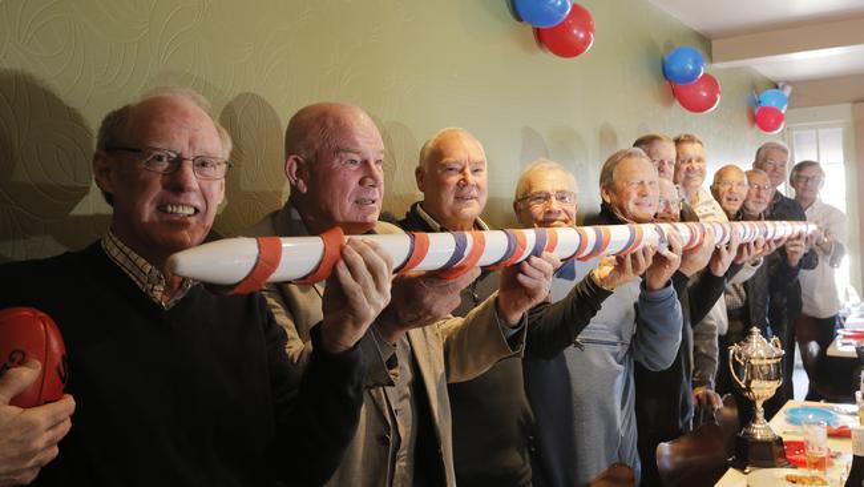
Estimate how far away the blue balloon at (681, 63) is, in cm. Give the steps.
Edges: (662, 65), (705, 65)
Actual span ≈ 25.5 cm
Span in pixels = 705 - 662 = 43 px
Focal length ≈ 720 px
Depth = focal length * actual span / span in pixels = 720 * 25.5 / 43 = 427.0 cm
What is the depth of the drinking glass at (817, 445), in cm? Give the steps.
Edges: (813, 422), (819, 475)
Actual span ≈ 12.1 cm
Span in pixels = sqrt((819 - 813)^2 + (475 - 422)^2) = 53 px
Depth = focal length * actual span / span in pixels = 720 * 12.1 / 53 = 164.4 cm
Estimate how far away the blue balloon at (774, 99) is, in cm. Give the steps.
Edges: (756, 100), (788, 100)
Actual span ≈ 26.1 cm
Span in pixels = 788 - 756 = 32 px
Depth = focal length * actual span / span in pixels = 720 * 26.1 / 32 = 587.2 cm
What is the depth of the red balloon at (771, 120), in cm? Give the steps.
Edges: (753, 119), (785, 119)
Actual span ≈ 26.1 cm
Span in pixels = 785 - 753 = 32 px
Depth = focal length * actual span / span in pixels = 720 * 26.1 / 32 = 587.2 cm
